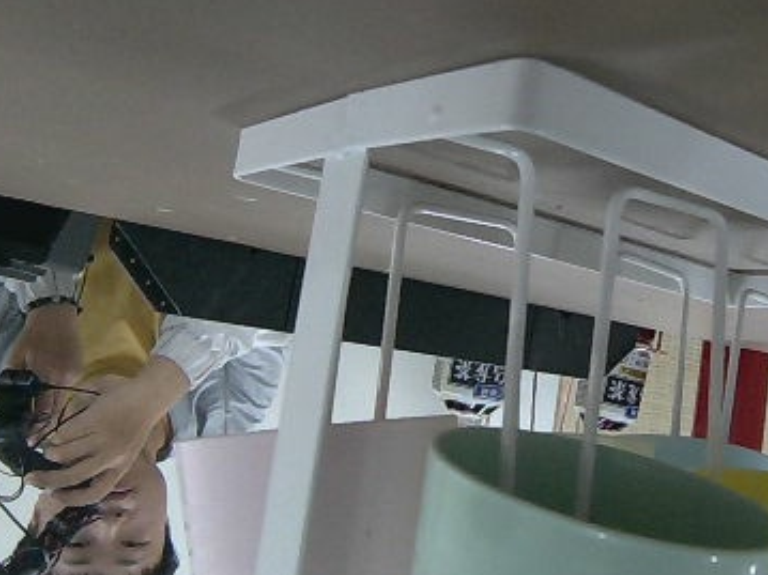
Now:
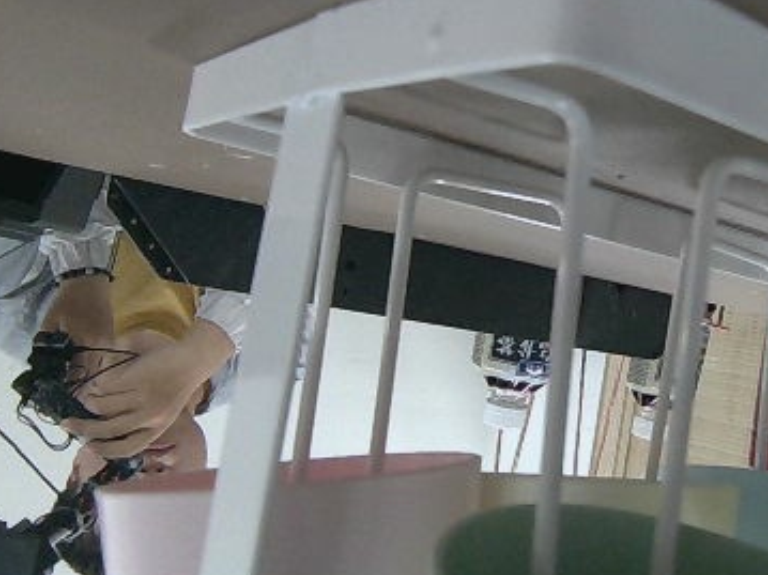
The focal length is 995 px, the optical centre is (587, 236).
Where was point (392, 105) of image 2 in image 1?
[397, 158]
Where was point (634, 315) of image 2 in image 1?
[578, 340]
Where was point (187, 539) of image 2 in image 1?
[252, 466]
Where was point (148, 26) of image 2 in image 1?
[216, 101]
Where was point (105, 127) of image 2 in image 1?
[135, 176]
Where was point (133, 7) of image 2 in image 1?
[211, 89]
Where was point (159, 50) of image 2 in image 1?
[216, 117]
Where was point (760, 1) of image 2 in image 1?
[637, 89]
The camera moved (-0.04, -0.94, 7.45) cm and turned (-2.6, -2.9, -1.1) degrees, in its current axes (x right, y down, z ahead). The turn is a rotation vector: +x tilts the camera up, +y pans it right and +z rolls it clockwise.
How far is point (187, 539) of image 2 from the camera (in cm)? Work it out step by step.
In image 1: (252, 466)
Lens distortion: small
Corrected for the turn = (252, 466) rotated by (2.6, 2.9, 1.1) degrees = (306, 410)
Parallax in y = 410 - 539 = -129 px
Pixels from centre = 410 - 236 = 174 px
Depth = (focal length * move down - pixels from centre * move ahead) / parallax = (995 * (-0.94) - 174 * 7.45) / (-129) = (-935.3 - 1296.3) / (-129) = -2231.6 / (-129) = 17.3 cm
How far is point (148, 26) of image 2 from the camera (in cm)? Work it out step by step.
In image 1: (216, 101)
Lens distortion: small
Corrected for the turn = (216, 101) rotated by (2.6, 2.9, 1.1) degrees = (273, 51)
Parallax in x = 273 - 148 = 125 px
Pixels from centre = 273 - 587 = -314 px
Depth = (focal length * move right - pixels from centre * move ahead) / parallax = (995 * (-0.04) - (-314) * 7.45) / 125 = (-39.8 - (-2339.3)) / 125 = 2299.5 / 125 = 18.4 cm
